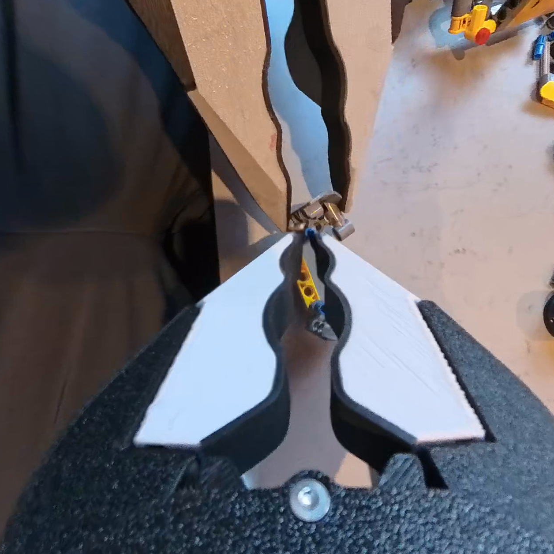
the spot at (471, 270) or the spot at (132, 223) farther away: the spot at (132, 223)
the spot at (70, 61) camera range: 25.2 cm
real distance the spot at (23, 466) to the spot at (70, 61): 26.4 cm
